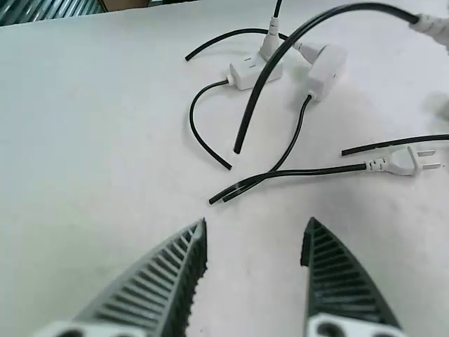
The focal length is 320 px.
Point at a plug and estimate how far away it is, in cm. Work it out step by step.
Location: (403, 161)
Edges: (397, 149), (406, 174)
Span in pixels = sqrt((406 - 397)^2 + (174 - 149)^2) = 27 px
Physical span ≈ 2.1 cm
Depth = focal length * physical span / span in pixels = 320 * 2.1 / 27 = 24.9 cm
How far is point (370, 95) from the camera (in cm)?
29.5
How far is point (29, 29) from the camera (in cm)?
43.9
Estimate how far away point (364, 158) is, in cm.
26.1
